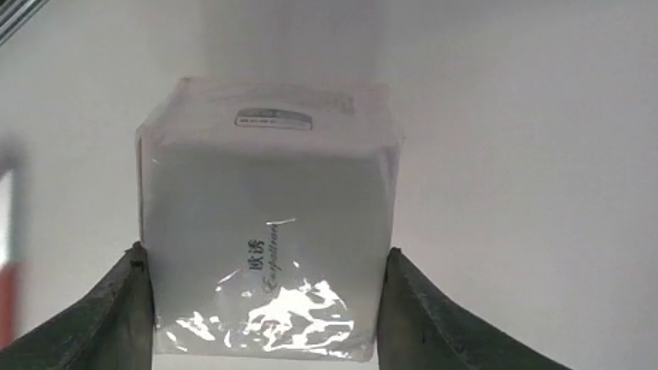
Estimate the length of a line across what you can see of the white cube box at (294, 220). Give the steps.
True size ≈ 5.1 cm
Endpoints: (140, 214), (390, 224)
Size in the image = √((390 - 140)² + (224 - 214)²) = 250 px
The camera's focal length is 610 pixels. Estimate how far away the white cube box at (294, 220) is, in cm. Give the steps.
Distance from the camera = focal length × true size / size in the image = 610 × 5.1 / 250 = 12.4 cm
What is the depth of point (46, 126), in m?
0.22
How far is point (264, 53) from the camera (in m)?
0.20
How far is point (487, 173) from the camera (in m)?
0.20
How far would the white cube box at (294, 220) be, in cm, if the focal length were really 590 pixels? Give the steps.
Distance from the camera = focal length × true size / size in the image = 590 × 5.1 / 250 = 12.0 cm
